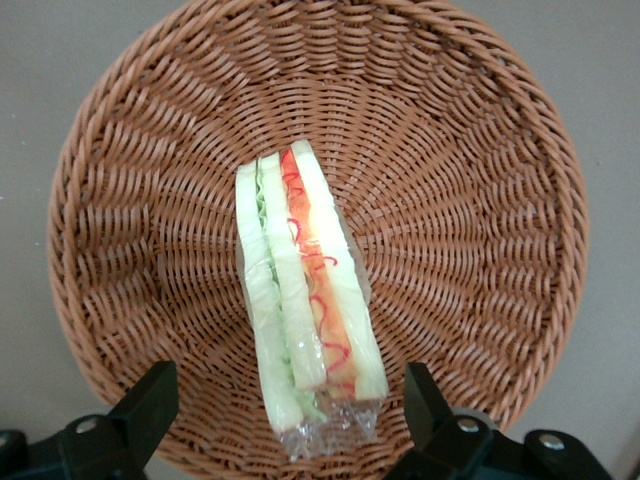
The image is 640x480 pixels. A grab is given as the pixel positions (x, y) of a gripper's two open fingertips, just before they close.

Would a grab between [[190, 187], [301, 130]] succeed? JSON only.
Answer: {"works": false, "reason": "slips"}

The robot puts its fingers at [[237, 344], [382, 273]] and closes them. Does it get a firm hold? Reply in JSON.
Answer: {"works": true}

